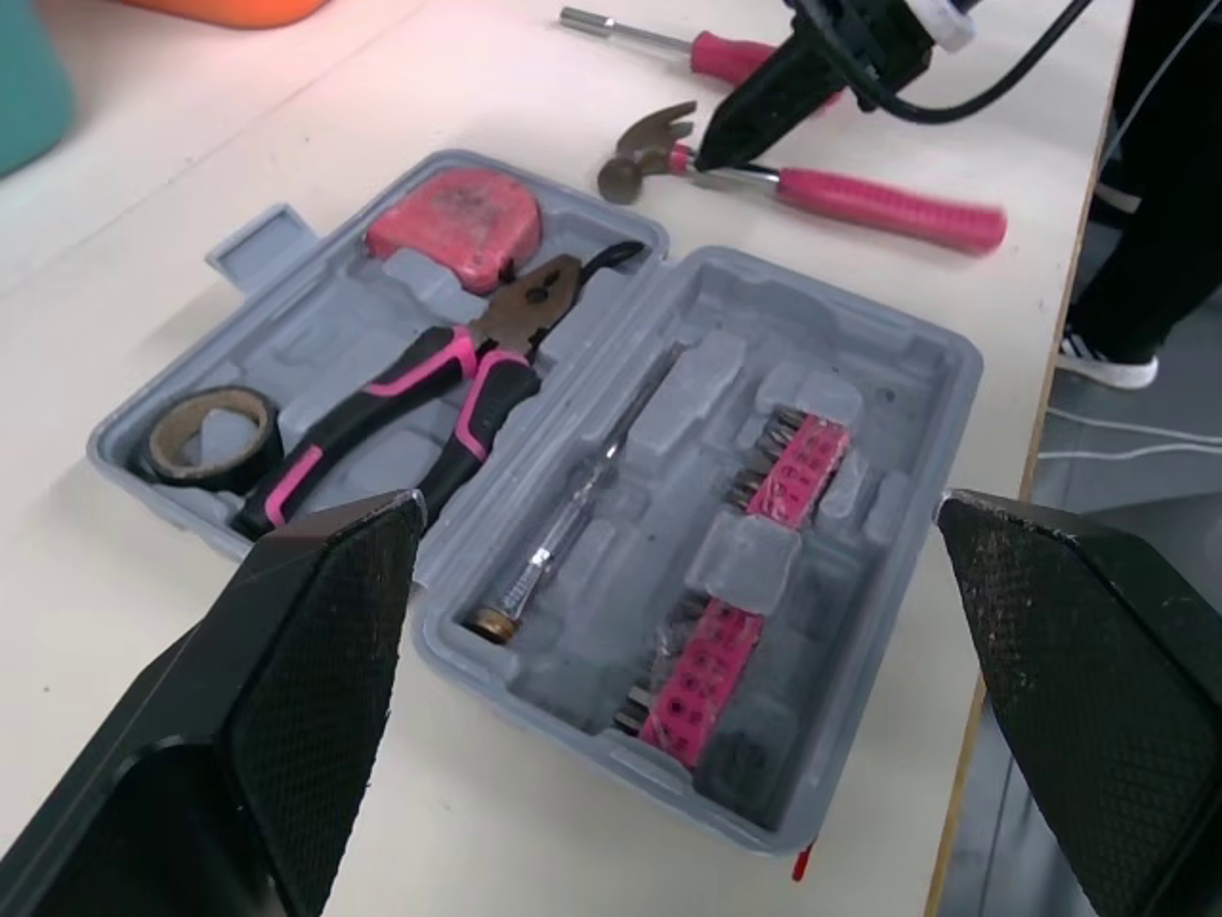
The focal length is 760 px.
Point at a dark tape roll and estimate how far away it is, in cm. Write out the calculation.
Location: (239, 472)
Edges: (146, 439), (281, 439)
Apparent span = 281 - 146 = 135 px
Actual span ≈ 4.5 cm
Distance = focal length * actual span / apparent span = 760 * 4.5 / 135 = 25.3 cm
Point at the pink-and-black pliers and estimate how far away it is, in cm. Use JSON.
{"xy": [489, 352], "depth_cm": 27.4}
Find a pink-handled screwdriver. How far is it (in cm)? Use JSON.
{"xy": [718, 58], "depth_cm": 41.6}
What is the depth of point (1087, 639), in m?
0.072
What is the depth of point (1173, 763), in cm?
6.1
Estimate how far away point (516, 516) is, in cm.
23.6
